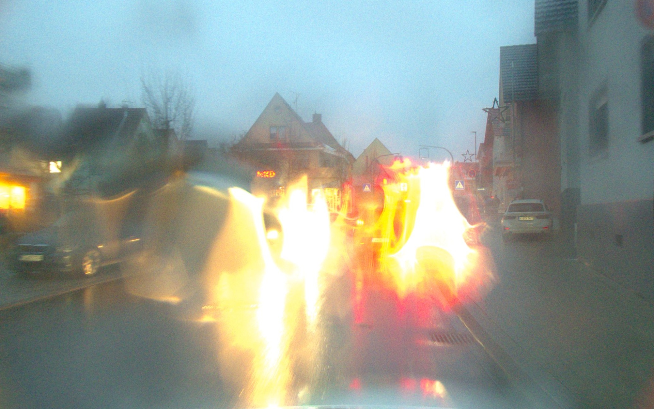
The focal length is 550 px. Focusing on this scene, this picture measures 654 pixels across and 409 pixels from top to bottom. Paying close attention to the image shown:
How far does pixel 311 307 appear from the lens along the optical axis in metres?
8.31

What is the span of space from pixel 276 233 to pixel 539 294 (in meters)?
8.30

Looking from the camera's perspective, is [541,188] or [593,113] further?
[541,188]

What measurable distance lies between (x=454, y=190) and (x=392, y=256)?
3108cm

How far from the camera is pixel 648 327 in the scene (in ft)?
20.1

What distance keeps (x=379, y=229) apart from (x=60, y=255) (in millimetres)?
8289

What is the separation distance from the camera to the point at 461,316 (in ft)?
24.8

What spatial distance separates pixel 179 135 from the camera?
55.0ft

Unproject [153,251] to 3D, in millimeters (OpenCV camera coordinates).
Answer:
(-4643, 1236, 14275)

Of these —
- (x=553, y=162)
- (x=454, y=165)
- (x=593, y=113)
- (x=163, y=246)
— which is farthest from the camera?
(x=454, y=165)

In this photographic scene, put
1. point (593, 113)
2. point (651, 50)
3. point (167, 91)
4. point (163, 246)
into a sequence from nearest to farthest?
point (651, 50) < point (593, 113) < point (163, 246) < point (167, 91)

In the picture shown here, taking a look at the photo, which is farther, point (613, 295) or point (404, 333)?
point (613, 295)

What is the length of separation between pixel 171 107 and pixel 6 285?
8169mm

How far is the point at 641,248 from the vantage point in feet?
26.6

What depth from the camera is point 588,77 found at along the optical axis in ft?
40.3

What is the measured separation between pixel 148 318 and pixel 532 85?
28.9 metres

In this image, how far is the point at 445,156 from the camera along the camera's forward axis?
45.5 meters

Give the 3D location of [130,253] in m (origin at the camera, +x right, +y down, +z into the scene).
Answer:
(-4.78, 1.18, 13.03)

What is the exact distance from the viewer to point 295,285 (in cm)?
1054

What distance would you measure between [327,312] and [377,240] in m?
8.10

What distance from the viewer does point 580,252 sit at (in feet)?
42.2

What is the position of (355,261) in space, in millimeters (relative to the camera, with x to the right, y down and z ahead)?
(645, 1645, 15664)

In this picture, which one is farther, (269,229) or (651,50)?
(269,229)
